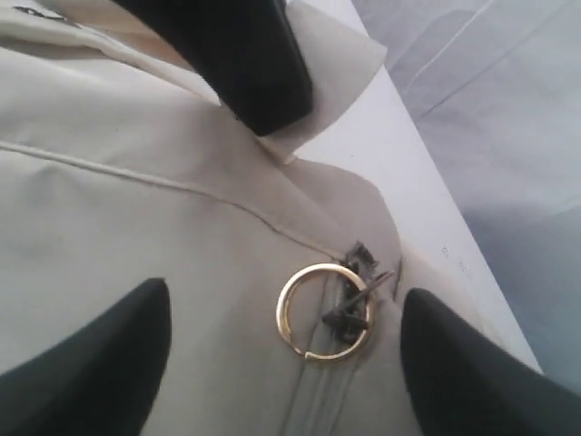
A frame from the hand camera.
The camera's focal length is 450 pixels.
Need to know if pixel (102, 41) is further from the camera than pixel (439, 248).
[A] No
[B] Yes
-> [A] No
Which is closer to the camera if you compare pixel (477, 220) and pixel (117, 356)?
[A] pixel (117, 356)
[B] pixel (477, 220)
-> [A] pixel (117, 356)
Of pixel (562, 90) and pixel (522, 322), which lies nearer to the camera?
[A] pixel (522, 322)
[B] pixel (562, 90)
-> [B] pixel (562, 90)
what is distance of pixel (276, 85) to the camera
[A] 31 millimetres
[B] 308 millimetres
[C] 67 millimetres
[D] 144 millimetres
-> [D] 144 millimetres
